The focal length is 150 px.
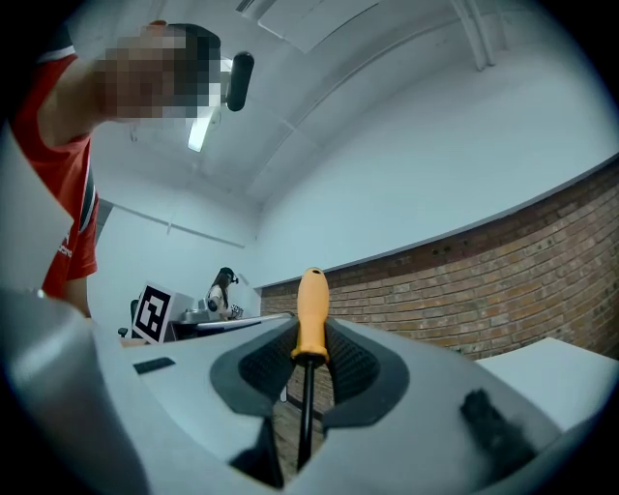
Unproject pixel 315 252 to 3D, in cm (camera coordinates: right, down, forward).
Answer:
(3.8, 5.0, 136.5)

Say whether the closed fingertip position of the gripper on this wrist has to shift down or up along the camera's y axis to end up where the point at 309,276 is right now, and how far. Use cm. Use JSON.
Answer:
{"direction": "up", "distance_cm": 2.8}

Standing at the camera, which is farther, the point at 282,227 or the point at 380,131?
the point at 282,227

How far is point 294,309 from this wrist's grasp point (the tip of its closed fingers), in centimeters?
162.3

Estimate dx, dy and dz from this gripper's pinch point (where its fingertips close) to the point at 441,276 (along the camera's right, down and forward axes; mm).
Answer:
(781, 123, 588)

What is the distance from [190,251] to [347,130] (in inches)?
108.93

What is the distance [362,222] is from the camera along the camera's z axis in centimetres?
107.2

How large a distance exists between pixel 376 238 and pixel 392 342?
97.9 centimetres

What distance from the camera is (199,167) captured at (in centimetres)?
203.9

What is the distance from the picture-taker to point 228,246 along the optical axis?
7.421 feet

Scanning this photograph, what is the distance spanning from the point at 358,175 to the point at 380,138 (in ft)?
1.471

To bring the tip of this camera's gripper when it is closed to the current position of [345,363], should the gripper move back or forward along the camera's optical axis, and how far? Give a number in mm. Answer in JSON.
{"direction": "back", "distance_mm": 33}

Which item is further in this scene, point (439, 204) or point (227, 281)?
point (227, 281)

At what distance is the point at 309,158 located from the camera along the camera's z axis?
2.042m

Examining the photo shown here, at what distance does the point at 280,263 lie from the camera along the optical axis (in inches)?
70.36

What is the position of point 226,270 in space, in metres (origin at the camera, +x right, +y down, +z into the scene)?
(-1.083, 0.290, 1.701)

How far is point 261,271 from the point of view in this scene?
2129 mm

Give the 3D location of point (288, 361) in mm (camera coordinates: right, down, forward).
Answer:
(-16, 80, 87)

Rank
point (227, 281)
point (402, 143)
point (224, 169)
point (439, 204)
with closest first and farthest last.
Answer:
point (439, 204) < point (402, 143) < point (227, 281) < point (224, 169)

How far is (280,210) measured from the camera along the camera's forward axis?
7.313 feet

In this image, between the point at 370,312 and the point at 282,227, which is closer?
the point at 370,312

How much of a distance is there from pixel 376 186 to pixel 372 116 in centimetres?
105.0

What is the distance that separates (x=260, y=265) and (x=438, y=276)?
2.179m

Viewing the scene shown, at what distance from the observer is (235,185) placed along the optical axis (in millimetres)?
2531

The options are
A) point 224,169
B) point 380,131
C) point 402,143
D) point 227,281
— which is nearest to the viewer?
point 402,143

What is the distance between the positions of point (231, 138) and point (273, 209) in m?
1.313

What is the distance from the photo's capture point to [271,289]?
2061mm
